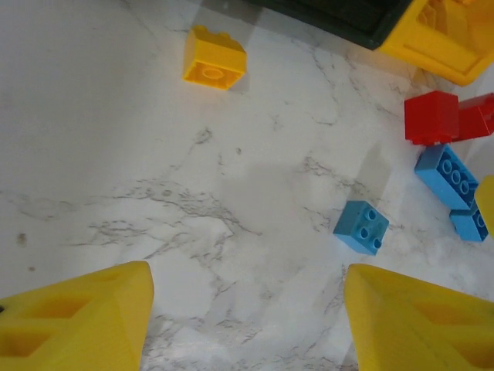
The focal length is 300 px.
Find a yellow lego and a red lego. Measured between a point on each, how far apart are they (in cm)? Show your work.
Yellow lego: at (214, 59), depth ≈ 17.4 cm
Red lego: at (431, 114), depth ≈ 26.5 cm
Gap in the image plane ≈ 18.2 cm
Depth gap = 26.5 − 17.4 = 9.1 cm
Total distance = √(gap in the image plane² + depth gap²) = √(18.2² + 9.1²) = 20.3 cm
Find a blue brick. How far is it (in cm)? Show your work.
Position in the image: (360, 227)
Edge pixels: (340, 216), (382, 237)
Span in the image = √((382 − 340)² + (237 − 216)²) = 47 px
Real span ≈ 3.6 cm
Depth = focal length × real span / span in the image = 300 × 3.6 / 47 = 23.0 cm
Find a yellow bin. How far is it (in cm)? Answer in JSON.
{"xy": [443, 36], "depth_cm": 24.2}
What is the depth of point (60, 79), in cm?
16.7
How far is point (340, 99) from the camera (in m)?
0.254
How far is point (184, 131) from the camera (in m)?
0.196
